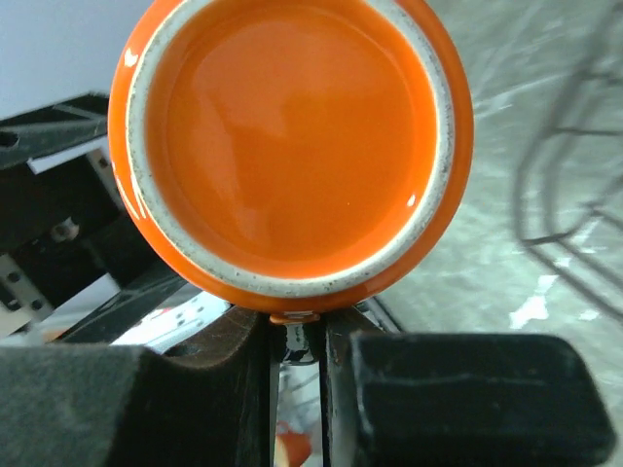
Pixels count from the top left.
In this photo, of the spot at pixel x=483, y=284 and the spot at pixel x=25, y=44, the more distant one is the spot at pixel x=25, y=44.
The estimated distance from the spot at pixel x=33, y=29 to the spot at pixel x=483, y=284 is 61 centimeters.
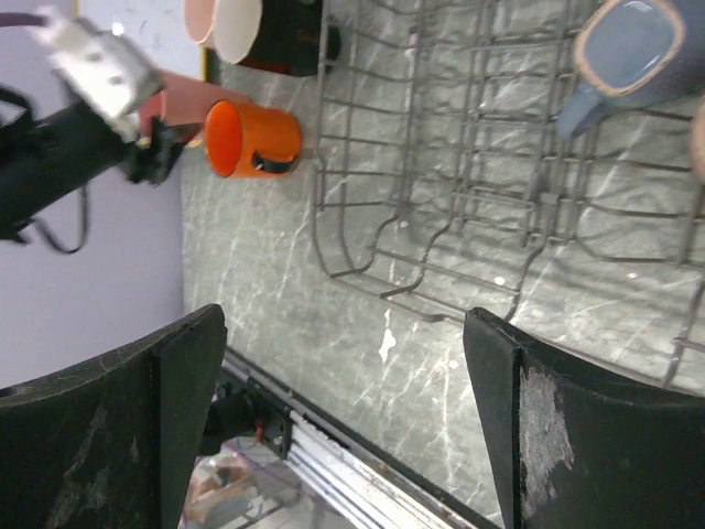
In this photo, of the spot at pixel x=130, y=130 and the spot at pixel x=47, y=501, the more distant one is the spot at pixel x=130, y=130.
The estimated distance from the spot at pixel x=130, y=130 to the spot at pixel x=332, y=151 is 22 centimeters.
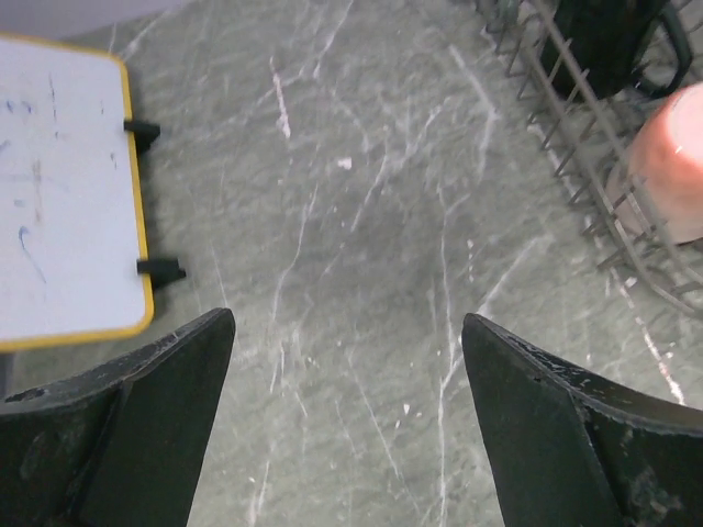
The estimated distance from the spot at pixel x=322, y=314 to the spot at pixel x=36, y=76 is 34 centimeters.
